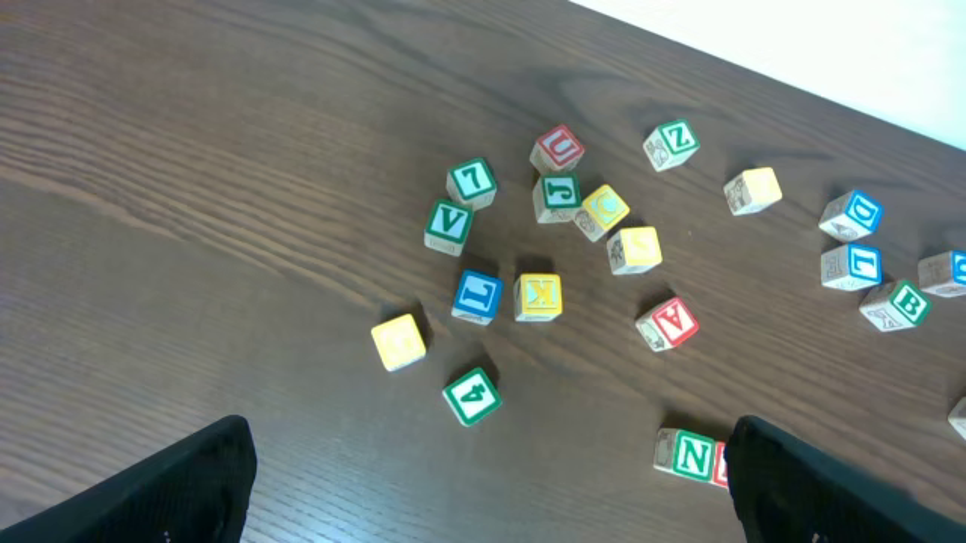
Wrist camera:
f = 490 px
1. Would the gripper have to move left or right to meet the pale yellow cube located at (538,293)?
That's right.
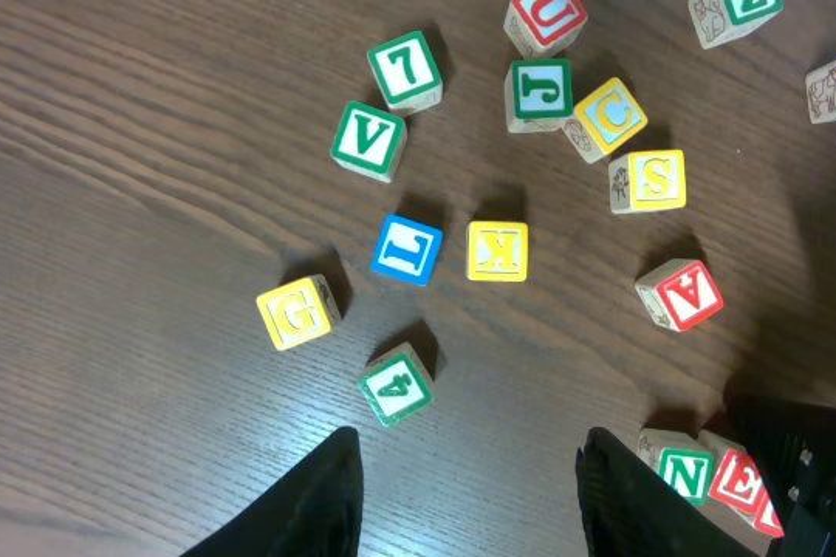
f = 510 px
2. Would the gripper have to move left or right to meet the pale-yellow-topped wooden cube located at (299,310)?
That's left.
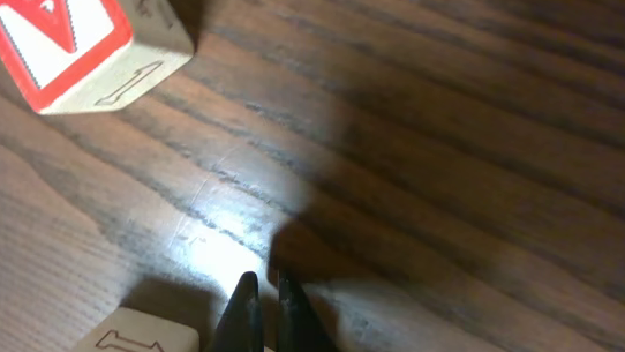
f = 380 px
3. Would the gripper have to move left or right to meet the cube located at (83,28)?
That's left.
